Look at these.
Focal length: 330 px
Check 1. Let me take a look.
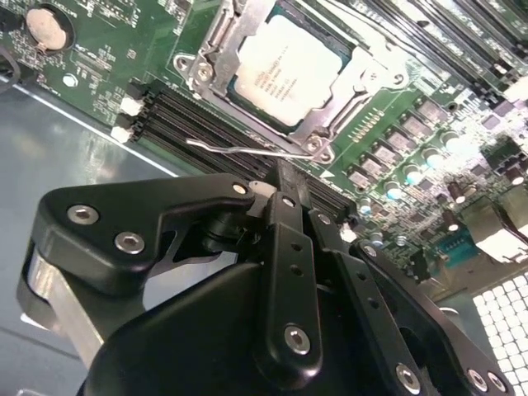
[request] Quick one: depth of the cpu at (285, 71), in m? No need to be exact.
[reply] 0.16 m
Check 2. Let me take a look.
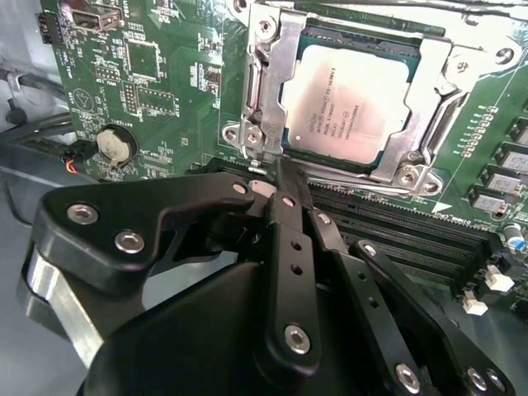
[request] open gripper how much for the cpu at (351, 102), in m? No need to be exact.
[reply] 0.05 m
